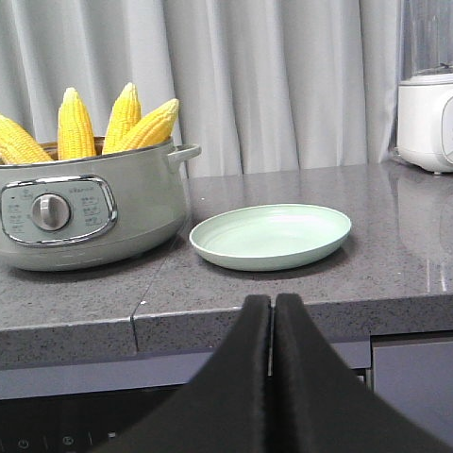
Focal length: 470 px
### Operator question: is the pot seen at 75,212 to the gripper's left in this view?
Yes.

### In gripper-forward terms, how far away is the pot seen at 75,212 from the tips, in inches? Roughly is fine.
15 in.

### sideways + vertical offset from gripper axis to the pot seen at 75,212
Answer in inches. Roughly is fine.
8 in left / 4 in down.

